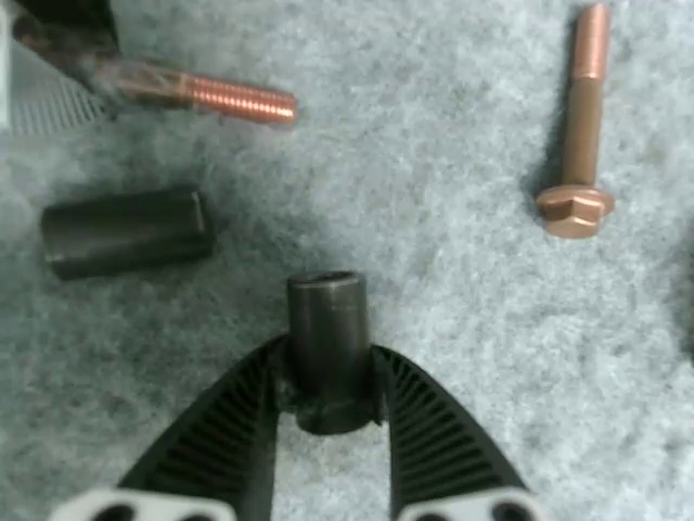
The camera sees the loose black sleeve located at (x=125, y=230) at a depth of 0.113 m.
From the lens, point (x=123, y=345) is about 0.120 m away.
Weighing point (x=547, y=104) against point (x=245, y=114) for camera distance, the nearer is point (x=245, y=114).
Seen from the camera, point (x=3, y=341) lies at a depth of 0.115 m.
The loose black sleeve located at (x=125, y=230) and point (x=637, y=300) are 0.144 m apart.
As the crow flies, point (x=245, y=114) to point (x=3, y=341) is 0.080 m.
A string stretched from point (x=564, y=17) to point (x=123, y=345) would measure 0.162 m.
